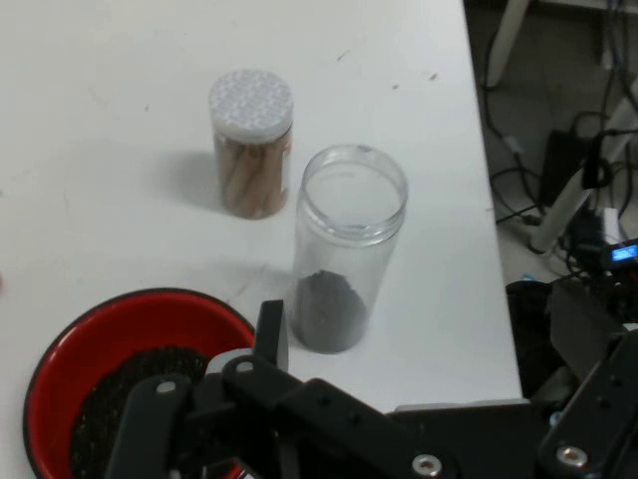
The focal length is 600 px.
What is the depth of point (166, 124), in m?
0.589
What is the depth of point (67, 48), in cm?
63.3
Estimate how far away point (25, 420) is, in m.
0.368
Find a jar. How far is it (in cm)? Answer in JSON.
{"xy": [251, 100], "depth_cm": 45.3}
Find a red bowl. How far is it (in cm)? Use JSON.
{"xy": [136, 321], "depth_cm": 42.9}
